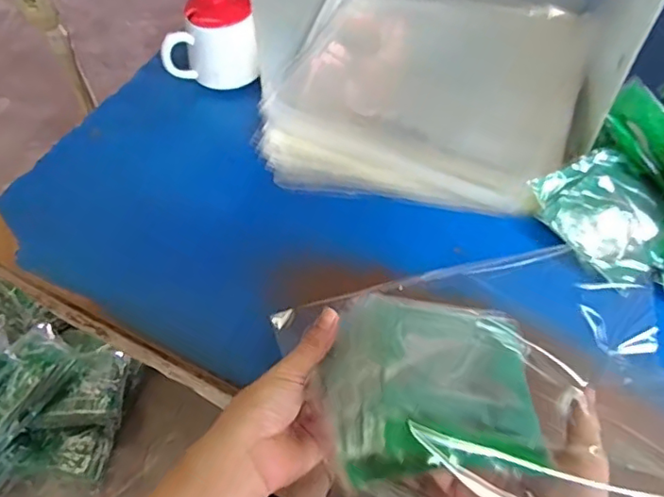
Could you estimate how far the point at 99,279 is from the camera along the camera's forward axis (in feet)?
2.047

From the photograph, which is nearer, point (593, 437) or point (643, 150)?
point (593, 437)

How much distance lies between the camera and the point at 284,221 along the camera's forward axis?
729 millimetres

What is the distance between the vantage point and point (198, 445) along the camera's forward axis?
37.3 centimetres

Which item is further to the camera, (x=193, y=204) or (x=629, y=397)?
(x=193, y=204)

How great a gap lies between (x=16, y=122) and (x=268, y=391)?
180.0 cm

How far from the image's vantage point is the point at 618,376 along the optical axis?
40.6 cm

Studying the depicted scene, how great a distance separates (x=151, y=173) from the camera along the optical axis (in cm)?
69.5

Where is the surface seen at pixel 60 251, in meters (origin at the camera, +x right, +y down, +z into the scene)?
(-0.305, 0.003, 0.608)

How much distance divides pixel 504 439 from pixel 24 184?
57.1cm

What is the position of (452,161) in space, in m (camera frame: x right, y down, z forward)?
(0.138, -0.100, 0.646)

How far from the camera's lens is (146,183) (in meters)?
0.689

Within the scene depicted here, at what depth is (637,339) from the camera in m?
0.407

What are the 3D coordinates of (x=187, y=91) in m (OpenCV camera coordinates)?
(-0.190, -0.204, 0.717)

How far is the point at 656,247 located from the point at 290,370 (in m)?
0.368

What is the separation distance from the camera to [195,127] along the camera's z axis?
0.722 m

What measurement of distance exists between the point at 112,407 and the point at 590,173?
3.310 feet

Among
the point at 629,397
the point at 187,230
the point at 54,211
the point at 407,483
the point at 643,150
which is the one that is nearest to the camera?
the point at 629,397

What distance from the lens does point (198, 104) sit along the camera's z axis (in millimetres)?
723

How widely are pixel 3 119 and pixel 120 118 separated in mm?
1499

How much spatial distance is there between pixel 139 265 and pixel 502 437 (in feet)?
1.537

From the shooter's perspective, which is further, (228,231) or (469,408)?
(228,231)

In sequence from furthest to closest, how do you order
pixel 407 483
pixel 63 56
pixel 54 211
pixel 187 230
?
pixel 63 56 → pixel 187 230 → pixel 54 211 → pixel 407 483
